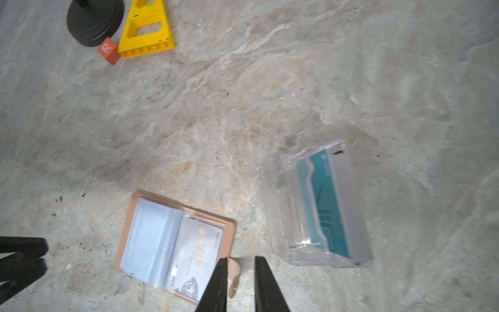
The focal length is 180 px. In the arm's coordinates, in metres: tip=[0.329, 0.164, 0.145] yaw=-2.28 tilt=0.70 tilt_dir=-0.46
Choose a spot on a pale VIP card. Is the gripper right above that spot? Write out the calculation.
Pale VIP card: at (200, 236)
Where the gripper would land: (264, 230)
Error right in the image ≈ -0.089 m
Error up in the image ≈ -0.010 m
Image right, in the arm's axes = (cos(yaw), sin(yaw)) = (cos(-2.28), sin(-2.28)) = (-0.651, -0.759)
Image up, in the arm's axes = (-sin(yaw), cos(yaw)) = (0.759, -0.651)
Move = error right × image right + error up × image up = -0.089 × (-0.651, -0.759) + (-0.010) × (0.759, -0.651) = (0.050, 0.074) m
Goal = tip + move = (0.329, 0.164) + (0.050, 0.074) = (0.379, 0.238) m
Length of the move = √(0.050² + 0.074²) = 0.089 m
Lined up (within 0.02 m)? 0.089 ≥ 0.02, so no
